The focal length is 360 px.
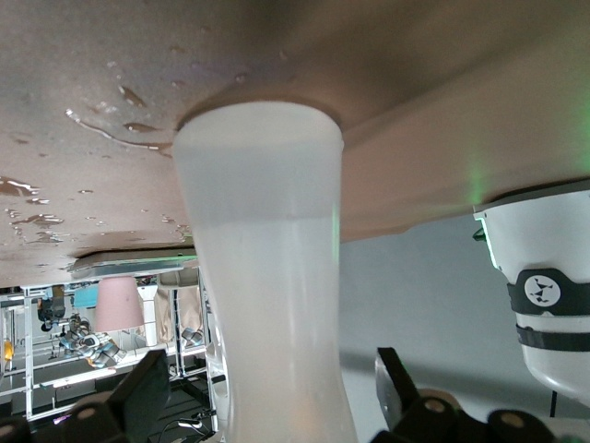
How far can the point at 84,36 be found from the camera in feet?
0.268

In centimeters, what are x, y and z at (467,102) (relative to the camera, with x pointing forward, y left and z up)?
(14.7, -7.1, 5.0)

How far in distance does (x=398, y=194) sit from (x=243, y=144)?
267 mm

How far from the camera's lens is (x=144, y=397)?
0.123 metres

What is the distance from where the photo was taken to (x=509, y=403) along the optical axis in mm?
1250

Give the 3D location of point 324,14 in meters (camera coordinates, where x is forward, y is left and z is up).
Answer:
(0.084, -0.006, 0.049)

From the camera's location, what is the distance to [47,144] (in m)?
0.137

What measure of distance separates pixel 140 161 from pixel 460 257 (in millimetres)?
1405

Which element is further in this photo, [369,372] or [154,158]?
[369,372]

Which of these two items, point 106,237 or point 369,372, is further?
point 369,372

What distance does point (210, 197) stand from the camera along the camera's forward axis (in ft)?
0.417

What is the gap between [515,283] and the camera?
1.455 ft

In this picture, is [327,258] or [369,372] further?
[369,372]

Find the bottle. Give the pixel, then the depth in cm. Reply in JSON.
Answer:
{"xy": [267, 277], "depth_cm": 12.1}

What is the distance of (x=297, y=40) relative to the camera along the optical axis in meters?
0.093

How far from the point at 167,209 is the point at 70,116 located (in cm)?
17.8

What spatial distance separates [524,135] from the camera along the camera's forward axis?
20.3 cm

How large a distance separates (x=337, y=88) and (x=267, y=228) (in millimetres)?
53
